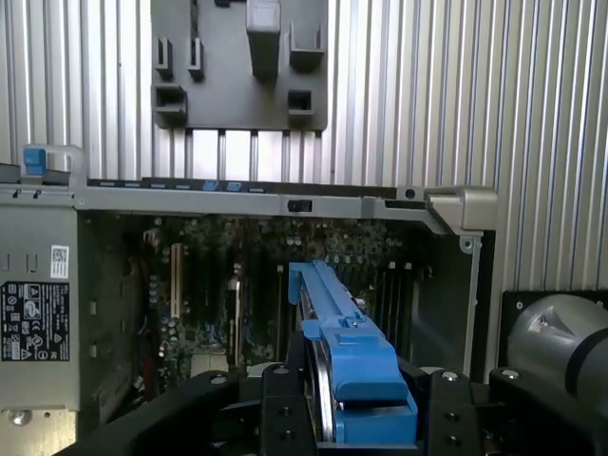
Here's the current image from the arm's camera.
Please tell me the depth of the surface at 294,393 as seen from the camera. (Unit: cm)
The camera depth at the surface at 294,393 is 9.8 cm.
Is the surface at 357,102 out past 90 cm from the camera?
Nope
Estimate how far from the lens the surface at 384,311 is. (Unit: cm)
In camera coordinates, the surface at 384,311 has a depth of 47.7 cm.
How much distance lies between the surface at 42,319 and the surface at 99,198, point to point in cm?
distance from the surface at 42,319 to the surface at 99,198 is roughly 10.9 cm
